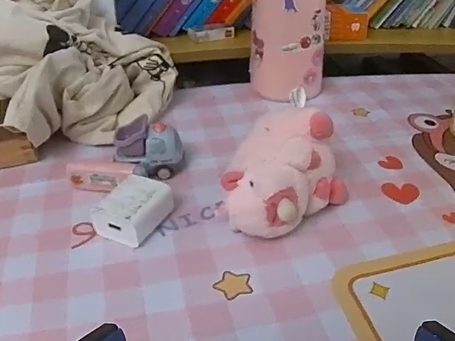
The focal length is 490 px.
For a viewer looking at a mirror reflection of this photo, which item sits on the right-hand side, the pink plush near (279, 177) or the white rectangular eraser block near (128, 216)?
the white rectangular eraser block
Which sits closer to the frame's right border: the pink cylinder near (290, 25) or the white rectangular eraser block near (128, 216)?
the pink cylinder
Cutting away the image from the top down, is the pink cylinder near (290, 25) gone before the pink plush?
yes
